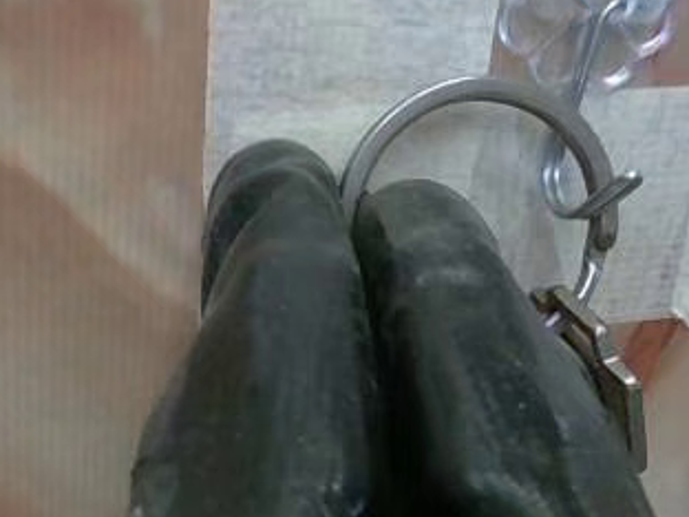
Input: Range to pixel (109, 109)?
Output: 9.6 cm
Input: the depth at pixel (597, 118)?
Output: 11.0 cm
Input: i need the depth for pixel (665, 297)
Output: 12.3 cm
Input: Pixel (581, 160) — depth?
Output: 10.9 cm
Input: the depth at pixel (438, 226)?
Output: 10.7 cm
